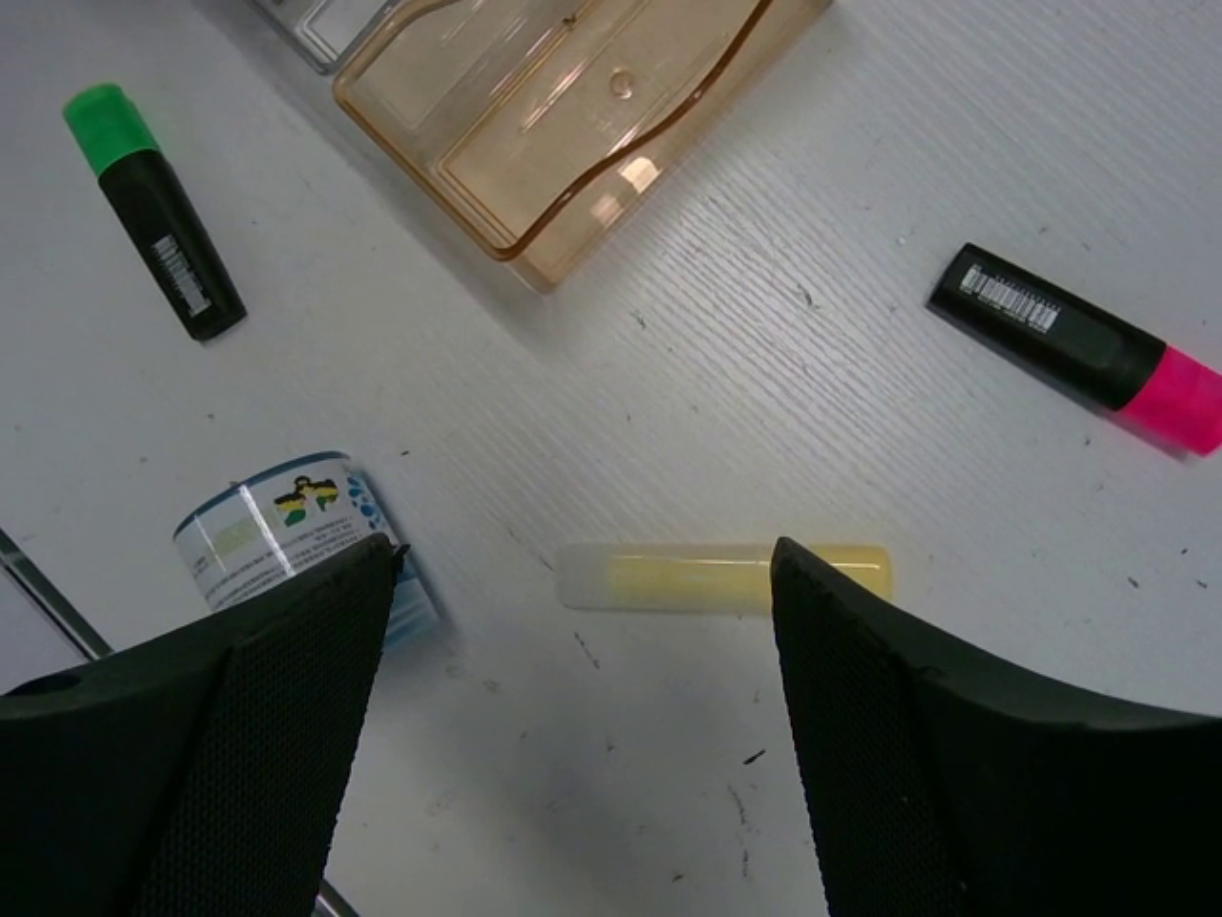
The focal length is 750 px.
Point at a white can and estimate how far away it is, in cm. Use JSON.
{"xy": [294, 514], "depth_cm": 23.7}
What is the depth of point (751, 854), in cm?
27.6
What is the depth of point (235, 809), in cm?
8.7
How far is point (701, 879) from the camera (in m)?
0.279
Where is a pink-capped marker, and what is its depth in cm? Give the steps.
Pixel: (1127, 371)
Edge pixels: (1067, 386), (1106, 314)
Span in the image = √((1106 - 1067)² + (386 - 314)²) = 82 px
Physical span ≈ 2.6 cm
Distance from the camera = focal length · physical span / span in the image = 750 · 2.6 / 82 = 23.8 cm
